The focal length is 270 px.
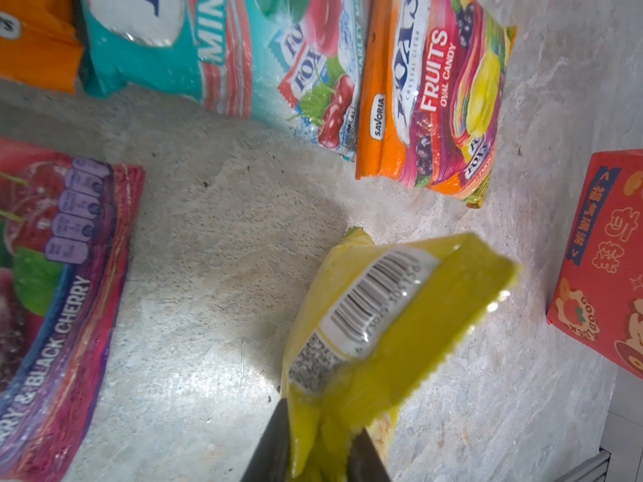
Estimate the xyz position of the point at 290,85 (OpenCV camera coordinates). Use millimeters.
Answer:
(-16, -70, 135)

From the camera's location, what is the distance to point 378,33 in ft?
0.513

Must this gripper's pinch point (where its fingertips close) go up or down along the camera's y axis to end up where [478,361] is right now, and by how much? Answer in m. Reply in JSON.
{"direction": "down", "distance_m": 0.070}

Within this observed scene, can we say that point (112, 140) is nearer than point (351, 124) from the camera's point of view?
Yes

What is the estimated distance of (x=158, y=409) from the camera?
141 millimetres

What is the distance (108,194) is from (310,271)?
115mm

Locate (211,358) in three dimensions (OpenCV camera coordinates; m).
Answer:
(-0.066, 0.065, 0.153)

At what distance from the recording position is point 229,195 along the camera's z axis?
152 mm

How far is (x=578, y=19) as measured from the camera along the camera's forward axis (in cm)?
33.0

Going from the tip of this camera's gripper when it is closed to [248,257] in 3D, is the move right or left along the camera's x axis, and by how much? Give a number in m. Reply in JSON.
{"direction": "left", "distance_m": 0.040}

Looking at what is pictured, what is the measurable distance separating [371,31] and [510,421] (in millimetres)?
444

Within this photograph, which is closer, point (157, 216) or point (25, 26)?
point (25, 26)

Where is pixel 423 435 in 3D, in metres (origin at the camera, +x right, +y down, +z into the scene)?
(0.101, 0.181, 0.262)

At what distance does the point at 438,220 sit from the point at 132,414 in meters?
0.253

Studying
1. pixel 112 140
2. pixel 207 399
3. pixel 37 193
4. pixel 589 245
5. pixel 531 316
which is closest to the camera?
pixel 37 193

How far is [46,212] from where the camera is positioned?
0.303 feet

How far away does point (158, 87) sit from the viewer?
4.44 inches

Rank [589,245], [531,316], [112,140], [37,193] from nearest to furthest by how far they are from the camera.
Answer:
1. [37,193]
2. [112,140]
3. [589,245]
4. [531,316]

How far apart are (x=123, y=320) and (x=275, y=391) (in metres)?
0.101

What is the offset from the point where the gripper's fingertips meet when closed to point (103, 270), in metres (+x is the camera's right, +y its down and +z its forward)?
(-0.085, -0.045, 0.015)

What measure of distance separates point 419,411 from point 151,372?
236mm

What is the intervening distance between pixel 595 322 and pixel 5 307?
467mm

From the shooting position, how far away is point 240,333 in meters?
0.161

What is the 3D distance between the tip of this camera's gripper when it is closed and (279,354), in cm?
8.9

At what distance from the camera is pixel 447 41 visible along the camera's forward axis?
0.592 feet

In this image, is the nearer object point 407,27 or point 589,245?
point 407,27

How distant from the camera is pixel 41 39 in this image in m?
0.097
